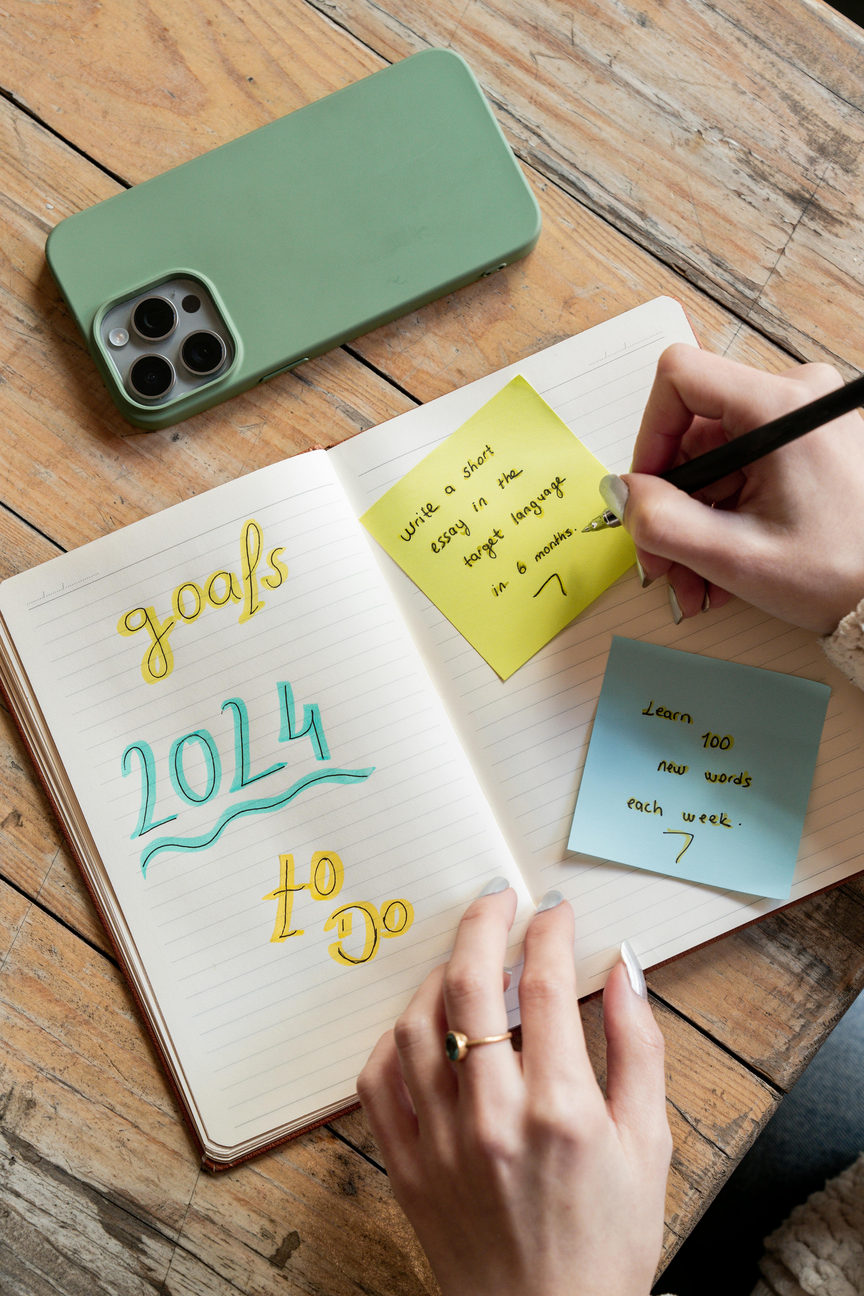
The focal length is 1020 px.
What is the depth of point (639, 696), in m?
0.348
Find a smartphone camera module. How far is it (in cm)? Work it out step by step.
Position in the image: (167, 341)
Edges: (106, 358), (226, 324)
Apparent size = sqrt((226 - 106)**2 + (358 - 324)**2) = 125 px
True size ~ 4.2 cm
Distance = focal length * true size / apparent size = 1020 * 4.2 / 125 = 34.3 cm
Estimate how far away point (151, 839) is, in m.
0.343
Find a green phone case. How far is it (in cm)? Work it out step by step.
Position in the image: (310, 224)
Edges: (73, 314), (508, 150)
Apparent size = sqrt((508 - 73)**2 + (314 - 150)**2) = 465 px
True size ~ 15.8 cm
Distance = focal length * true size / apparent size = 1020 * 15.8 / 465 = 34.7 cm
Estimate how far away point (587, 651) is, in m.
0.350
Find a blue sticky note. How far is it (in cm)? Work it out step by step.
Position in the image: (700, 767)
Edges: (601, 690), (798, 845)
Apparent size = sqrt((798 - 601)**2 + (845 - 690)**2) = 251 px
True size ~ 8.5 cm
Distance = focal length * true size / apparent size = 1020 * 8.5 / 251 = 34.5 cm
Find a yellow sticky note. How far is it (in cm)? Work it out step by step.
Position in the image: (503, 526)
Edges: (492, 397), (516, 669)
Apparent size = sqrt((516 - 492)**2 + (669 - 397)**2) = 273 px
True size ~ 9.4 cm
Distance = focal length * true size / apparent size = 1020 * 9.4 / 273 = 35.1 cm
